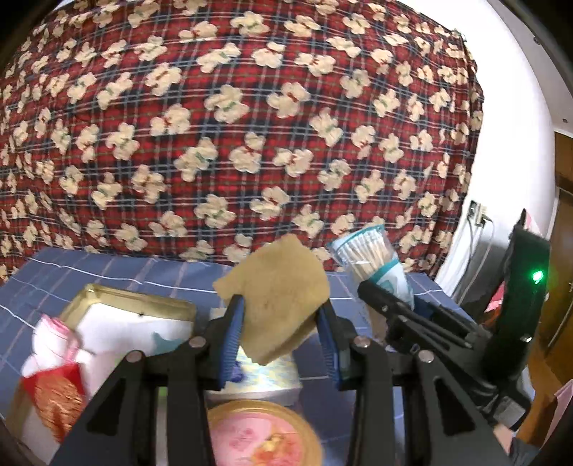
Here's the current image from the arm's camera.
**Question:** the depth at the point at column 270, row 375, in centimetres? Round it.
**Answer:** 19 cm.

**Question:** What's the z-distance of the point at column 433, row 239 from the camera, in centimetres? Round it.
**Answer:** Estimated at 57 cm.

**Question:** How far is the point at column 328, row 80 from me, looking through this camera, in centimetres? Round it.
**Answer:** I'd estimate 32 cm.

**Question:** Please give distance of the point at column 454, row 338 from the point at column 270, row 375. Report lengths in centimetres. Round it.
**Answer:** About 17 cm.

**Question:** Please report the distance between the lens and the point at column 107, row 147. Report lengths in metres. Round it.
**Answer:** Roughly 0.29 m from the viewpoint.

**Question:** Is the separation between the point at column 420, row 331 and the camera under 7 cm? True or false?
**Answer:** False

